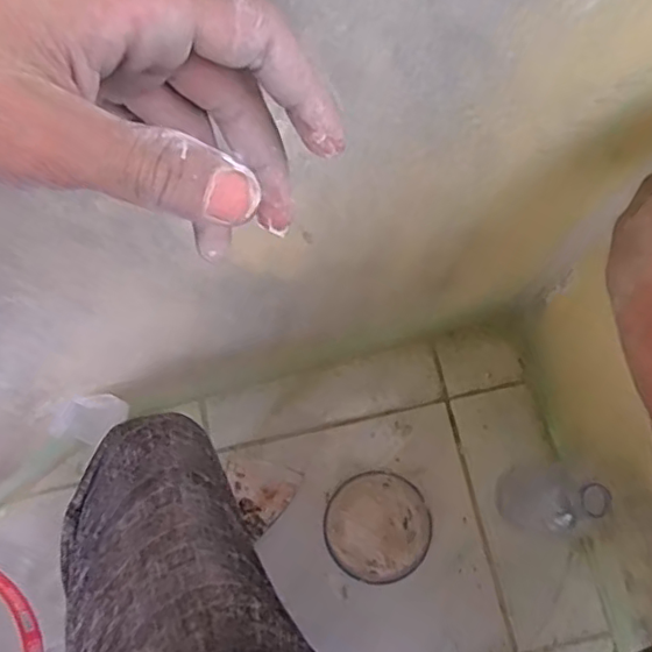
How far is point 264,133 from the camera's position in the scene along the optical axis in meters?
0.237

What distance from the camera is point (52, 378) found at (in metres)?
0.599

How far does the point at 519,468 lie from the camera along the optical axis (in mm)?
803

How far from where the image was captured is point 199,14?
0.612ft

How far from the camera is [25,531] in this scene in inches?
30.47

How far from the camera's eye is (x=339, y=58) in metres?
0.286

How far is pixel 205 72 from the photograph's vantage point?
21.9 cm

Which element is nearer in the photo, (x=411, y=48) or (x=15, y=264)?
(x=411, y=48)

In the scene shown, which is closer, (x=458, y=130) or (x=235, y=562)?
(x=458, y=130)

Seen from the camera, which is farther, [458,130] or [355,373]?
[355,373]

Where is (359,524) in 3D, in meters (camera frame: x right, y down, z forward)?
(0.039, 0.236, 0.787)

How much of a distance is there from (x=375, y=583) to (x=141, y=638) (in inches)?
13.50

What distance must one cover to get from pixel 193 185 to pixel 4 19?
0.197 ft

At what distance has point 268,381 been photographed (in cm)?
82.4

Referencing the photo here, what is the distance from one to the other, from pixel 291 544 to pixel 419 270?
1.262 ft

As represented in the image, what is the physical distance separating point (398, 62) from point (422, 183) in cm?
12.8

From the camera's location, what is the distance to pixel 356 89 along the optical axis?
309mm

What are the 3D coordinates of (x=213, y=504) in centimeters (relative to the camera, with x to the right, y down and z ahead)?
(-9.6, 15.2, 56.4)

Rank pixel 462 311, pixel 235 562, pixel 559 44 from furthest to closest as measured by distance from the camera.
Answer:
pixel 462 311 > pixel 235 562 > pixel 559 44

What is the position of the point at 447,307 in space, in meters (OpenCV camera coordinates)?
(0.133, -0.020, 0.725)

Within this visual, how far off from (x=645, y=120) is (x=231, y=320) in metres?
0.351

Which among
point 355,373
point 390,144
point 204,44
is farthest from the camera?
point 355,373

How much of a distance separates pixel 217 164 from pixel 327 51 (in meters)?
0.119
